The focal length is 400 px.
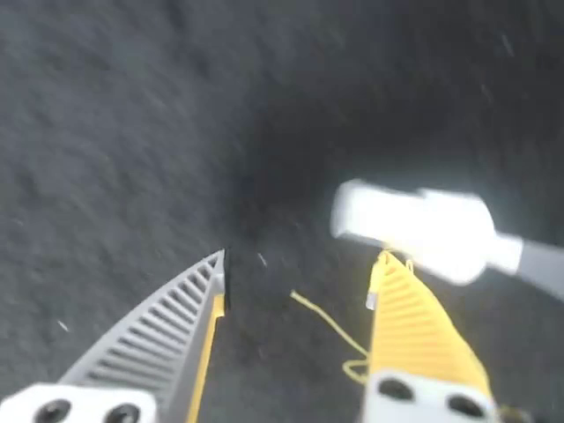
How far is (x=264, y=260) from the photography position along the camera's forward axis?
13.5cm

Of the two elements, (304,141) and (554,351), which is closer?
(304,141)

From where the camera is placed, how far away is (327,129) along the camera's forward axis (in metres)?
0.115

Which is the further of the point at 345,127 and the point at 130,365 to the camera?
the point at 345,127

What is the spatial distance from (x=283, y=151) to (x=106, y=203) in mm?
56

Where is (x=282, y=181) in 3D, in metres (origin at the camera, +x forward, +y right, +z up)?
(0.122, 0.003, 0.008)

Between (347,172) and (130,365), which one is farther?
(347,172)

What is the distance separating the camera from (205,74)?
0.107m

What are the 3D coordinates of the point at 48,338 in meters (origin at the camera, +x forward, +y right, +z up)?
(0.149, -0.082, -0.049)

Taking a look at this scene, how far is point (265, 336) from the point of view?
0.497ft

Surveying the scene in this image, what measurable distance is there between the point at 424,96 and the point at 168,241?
0.288 ft

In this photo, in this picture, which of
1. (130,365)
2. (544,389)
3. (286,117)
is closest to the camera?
(130,365)

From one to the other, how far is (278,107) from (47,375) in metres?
0.137

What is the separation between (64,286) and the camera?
13.8 centimetres

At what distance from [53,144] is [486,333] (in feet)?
0.542

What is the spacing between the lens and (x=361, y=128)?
0.115 metres

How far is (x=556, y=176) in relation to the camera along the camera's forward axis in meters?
0.125

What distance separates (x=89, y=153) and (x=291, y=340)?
0.097m

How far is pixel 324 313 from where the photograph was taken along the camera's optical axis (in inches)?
5.82

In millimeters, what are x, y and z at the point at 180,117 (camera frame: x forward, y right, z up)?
(111, -25, 25)

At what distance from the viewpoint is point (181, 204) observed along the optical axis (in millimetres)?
124

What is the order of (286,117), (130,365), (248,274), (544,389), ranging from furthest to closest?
1. (544,389)
2. (248,274)
3. (286,117)
4. (130,365)

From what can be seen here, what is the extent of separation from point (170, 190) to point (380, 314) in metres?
0.069
